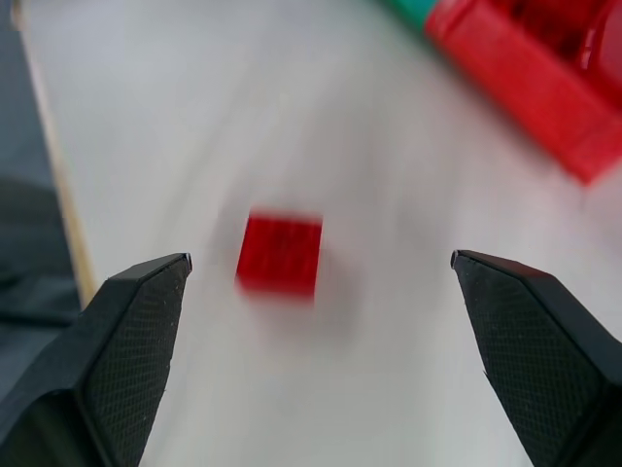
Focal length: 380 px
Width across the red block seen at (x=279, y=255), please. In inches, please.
1.2 inches
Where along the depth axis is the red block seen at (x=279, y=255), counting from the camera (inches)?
6.0 inches
